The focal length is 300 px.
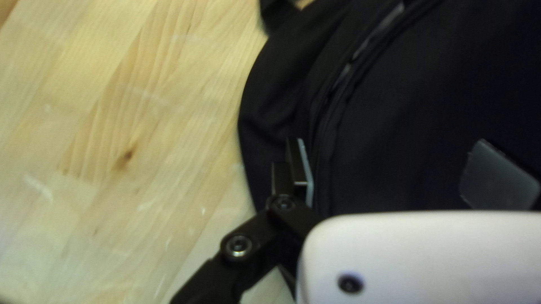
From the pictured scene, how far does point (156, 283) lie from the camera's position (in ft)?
0.788

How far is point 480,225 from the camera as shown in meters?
0.077

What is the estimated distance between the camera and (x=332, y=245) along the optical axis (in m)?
0.073

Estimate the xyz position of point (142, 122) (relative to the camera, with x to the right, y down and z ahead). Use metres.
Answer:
(-0.086, -0.017, 0.207)

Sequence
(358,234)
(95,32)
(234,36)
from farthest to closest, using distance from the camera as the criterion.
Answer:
(234,36) > (95,32) > (358,234)

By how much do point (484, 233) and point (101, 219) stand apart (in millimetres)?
219

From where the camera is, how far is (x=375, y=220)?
7.9 cm

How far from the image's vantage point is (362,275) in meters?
0.067

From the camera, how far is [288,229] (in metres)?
0.096

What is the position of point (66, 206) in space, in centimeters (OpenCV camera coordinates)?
(-13.3, 3.9, 19.8)

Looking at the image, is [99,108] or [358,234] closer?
[358,234]

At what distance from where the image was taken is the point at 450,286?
63mm

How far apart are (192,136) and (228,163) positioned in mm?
38

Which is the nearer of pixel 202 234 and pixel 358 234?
pixel 358 234

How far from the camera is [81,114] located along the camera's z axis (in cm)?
18.9

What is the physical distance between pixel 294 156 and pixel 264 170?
118 millimetres

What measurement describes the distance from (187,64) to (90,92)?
0.065 metres
